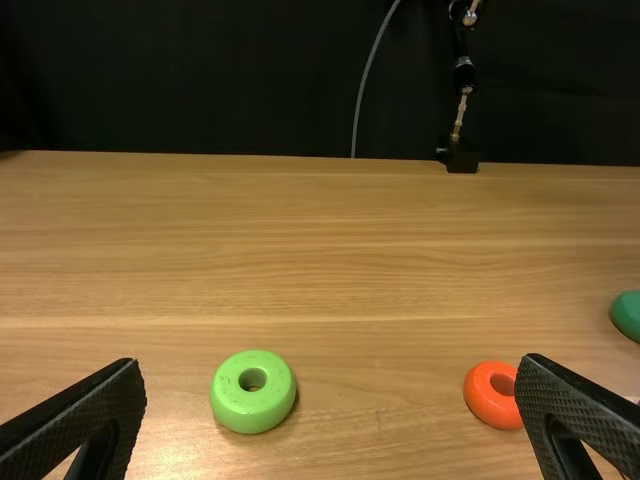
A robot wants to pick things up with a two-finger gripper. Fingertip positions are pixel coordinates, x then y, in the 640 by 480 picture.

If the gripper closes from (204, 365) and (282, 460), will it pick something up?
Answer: Yes

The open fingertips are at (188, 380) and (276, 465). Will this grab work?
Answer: No

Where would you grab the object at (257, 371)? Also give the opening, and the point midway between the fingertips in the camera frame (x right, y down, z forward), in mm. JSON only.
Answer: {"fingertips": [[192, 406], [311, 391]], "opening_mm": 73, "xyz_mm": [-43, 100, 242]}

